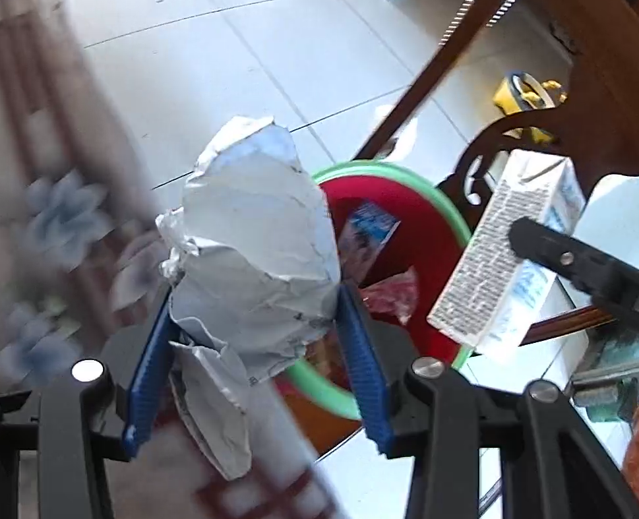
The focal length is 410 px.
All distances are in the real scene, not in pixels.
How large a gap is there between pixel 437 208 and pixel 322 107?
985 millimetres

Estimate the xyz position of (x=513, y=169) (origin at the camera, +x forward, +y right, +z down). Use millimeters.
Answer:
(206, 110, -46)

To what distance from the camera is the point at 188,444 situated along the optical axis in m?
0.208

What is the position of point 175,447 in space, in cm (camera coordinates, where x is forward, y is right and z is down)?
(20.5, -7.7, 11.1)

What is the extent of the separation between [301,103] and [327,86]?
14.2 cm

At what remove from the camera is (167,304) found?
104 millimetres

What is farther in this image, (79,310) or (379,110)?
(379,110)

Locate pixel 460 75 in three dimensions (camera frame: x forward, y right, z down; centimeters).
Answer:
(163.1, 66.8, -79.7)

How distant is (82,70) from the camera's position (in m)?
0.258

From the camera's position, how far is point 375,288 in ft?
1.730

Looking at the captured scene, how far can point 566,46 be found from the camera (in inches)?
87.19

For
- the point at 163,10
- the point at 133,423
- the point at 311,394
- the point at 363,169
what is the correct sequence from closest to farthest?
the point at 133,423 → the point at 311,394 → the point at 363,169 → the point at 163,10

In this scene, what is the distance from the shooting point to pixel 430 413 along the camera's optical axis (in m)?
0.075

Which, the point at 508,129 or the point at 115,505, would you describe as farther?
the point at 508,129

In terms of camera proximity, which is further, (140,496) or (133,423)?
(140,496)

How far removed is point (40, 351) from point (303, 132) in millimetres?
1150

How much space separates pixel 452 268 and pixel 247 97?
3.281 feet

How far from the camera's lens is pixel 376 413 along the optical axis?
3.19 inches

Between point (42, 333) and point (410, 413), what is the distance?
213mm

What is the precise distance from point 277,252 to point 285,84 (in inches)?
51.57

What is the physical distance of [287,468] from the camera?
0.224 m

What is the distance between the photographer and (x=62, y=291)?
0.675 feet

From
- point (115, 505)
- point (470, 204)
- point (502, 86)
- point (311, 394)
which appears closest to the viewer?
point (115, 505)
